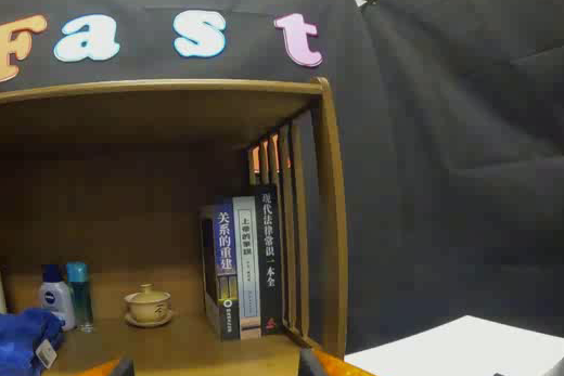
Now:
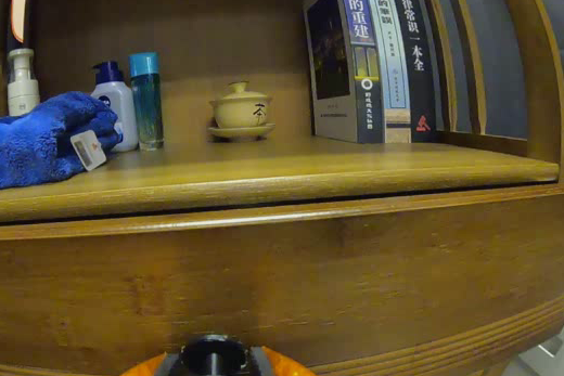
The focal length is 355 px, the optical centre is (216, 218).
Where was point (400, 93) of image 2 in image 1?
[253, 306]
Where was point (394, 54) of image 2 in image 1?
[250, 279]
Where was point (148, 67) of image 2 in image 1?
[80, 276]
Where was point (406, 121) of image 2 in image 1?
[257, 324]
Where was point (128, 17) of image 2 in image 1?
[66, 213]
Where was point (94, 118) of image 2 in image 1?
[47, 330]
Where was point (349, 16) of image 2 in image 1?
[219, 251]
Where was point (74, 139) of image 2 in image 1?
[38, 351]
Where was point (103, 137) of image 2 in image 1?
[53, 340]
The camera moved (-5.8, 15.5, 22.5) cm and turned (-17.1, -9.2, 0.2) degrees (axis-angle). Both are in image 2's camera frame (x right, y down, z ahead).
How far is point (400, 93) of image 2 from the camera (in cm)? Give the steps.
In image 1: (253, 306)
Lens distortion: too large to triangulate
Estimated depth ≈ 34.3 cm
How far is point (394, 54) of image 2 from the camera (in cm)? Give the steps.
In image 1: (250, 279)
Lens distortion: too large to triangulate
Estimated depth ≈ 32.7 cm
